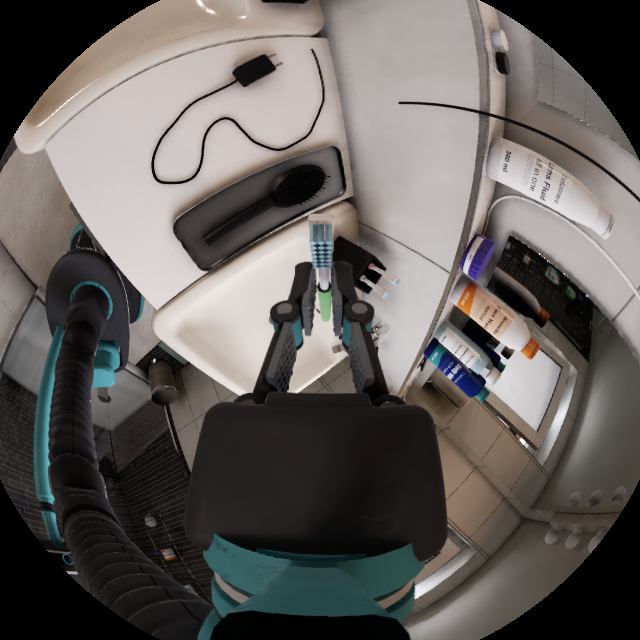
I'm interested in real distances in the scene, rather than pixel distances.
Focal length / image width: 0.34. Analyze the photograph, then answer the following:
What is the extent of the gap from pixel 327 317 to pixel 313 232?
0.160 meters

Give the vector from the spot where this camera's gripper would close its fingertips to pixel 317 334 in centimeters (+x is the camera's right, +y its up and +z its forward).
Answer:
(-1.1, -7.1, 63.4)

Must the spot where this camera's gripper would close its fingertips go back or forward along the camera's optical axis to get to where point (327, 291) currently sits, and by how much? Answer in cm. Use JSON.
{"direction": "forward", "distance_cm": 3.0}

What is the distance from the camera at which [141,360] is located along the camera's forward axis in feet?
3.560

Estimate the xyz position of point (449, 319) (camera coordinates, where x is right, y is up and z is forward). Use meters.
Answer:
(0.327, 0.001, 0.478)

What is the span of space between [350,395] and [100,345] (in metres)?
0.922

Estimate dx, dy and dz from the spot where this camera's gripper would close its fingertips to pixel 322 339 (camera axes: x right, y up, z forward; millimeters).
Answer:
(7, -90, 644)

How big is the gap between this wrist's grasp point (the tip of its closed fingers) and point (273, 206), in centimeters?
23.0

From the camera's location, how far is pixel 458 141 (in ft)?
0.509

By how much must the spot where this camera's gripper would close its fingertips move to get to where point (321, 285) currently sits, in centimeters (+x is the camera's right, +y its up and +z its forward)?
(-0.1, 0.6, 2.4)

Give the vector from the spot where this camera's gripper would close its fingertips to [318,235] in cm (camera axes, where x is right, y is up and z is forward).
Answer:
(-0.3, 1.8, -4.5)

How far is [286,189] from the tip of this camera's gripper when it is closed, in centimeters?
24.3

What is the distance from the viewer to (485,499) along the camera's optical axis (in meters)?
0.572

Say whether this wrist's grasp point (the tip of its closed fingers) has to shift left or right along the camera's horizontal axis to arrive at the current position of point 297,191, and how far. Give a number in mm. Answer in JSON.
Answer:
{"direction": "left", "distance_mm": 36}

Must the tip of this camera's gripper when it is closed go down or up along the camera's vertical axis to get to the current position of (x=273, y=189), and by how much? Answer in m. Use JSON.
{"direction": "up", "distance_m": 0.177}

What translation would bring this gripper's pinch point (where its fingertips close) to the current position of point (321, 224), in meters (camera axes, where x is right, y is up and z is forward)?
(-0.001, 0.024, -0.045)

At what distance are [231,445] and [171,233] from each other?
310 millimetres

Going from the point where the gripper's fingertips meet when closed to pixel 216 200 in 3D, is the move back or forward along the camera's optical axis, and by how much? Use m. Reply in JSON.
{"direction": "forward", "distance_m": 0.115}

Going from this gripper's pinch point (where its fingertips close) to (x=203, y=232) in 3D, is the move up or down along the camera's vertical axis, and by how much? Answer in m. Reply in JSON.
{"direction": "up", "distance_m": 0.110}

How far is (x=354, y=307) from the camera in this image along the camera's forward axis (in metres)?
0.102
